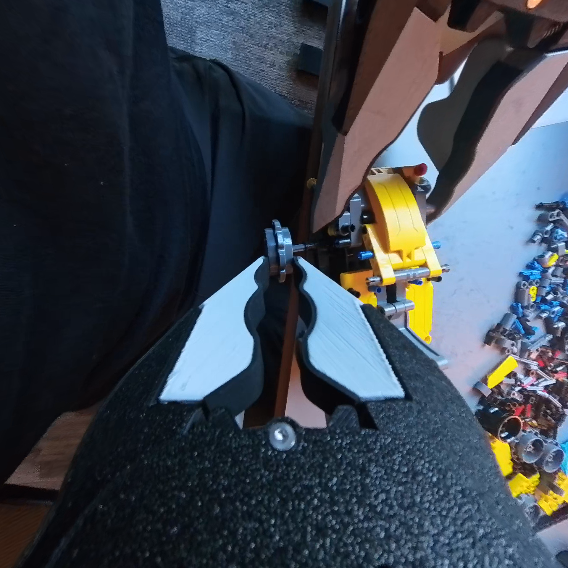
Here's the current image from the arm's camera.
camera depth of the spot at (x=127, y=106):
12.6 cm
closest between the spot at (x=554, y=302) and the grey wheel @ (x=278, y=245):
The grey wheel @ (x=278, y=245)
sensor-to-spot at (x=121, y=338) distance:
15.2 cm
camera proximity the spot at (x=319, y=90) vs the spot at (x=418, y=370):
The spot at (x=418, y=370)
